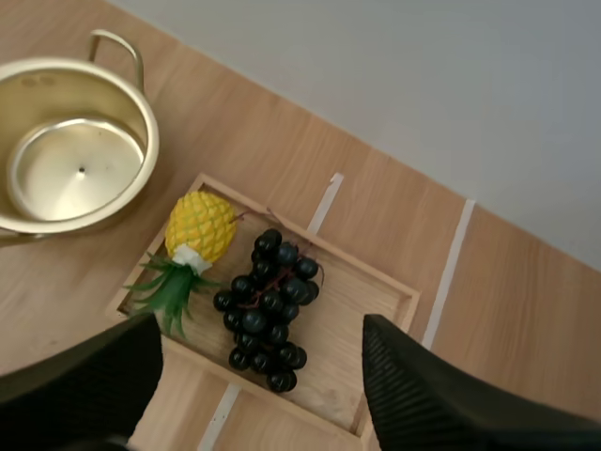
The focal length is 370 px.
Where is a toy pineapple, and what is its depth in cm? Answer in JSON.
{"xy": [201, 227], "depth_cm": 31.0}
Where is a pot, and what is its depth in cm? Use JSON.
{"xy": [80, 131], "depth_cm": 37.5}
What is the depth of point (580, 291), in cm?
45.0
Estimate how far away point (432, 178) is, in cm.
45.3
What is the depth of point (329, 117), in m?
0.440
